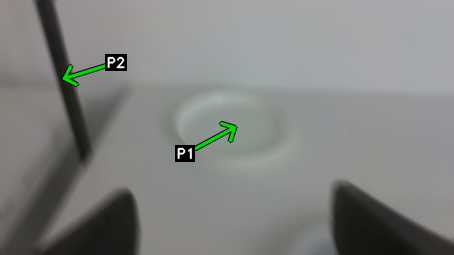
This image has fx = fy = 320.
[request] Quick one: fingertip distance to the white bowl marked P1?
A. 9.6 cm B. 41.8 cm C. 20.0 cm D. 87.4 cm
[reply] B.
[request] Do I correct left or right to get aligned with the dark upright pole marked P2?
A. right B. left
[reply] B.
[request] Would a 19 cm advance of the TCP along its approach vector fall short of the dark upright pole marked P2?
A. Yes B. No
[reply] A.
